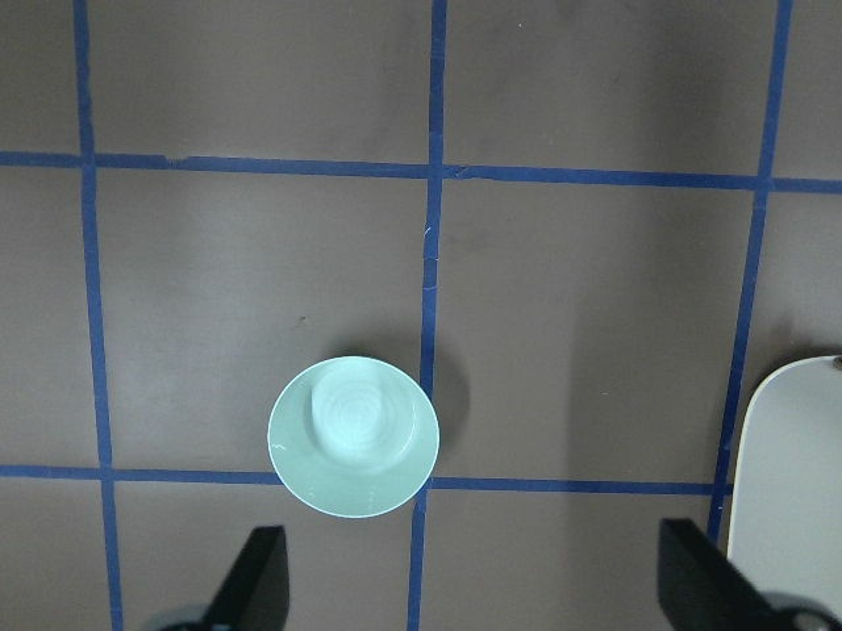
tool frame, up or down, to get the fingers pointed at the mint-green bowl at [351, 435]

Down.

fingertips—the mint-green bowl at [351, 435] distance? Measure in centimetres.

31.4 centimetres.

